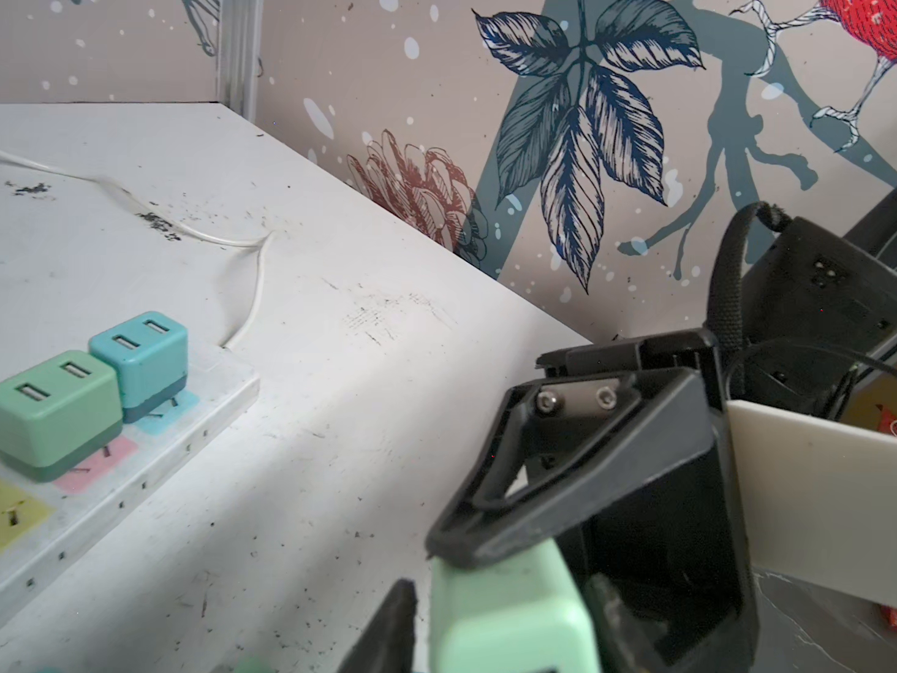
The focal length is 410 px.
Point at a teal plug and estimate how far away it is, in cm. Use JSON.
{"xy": [513, 642], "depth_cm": 6.1}
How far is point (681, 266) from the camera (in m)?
0.597
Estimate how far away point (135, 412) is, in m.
0.233
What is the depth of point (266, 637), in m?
0.222
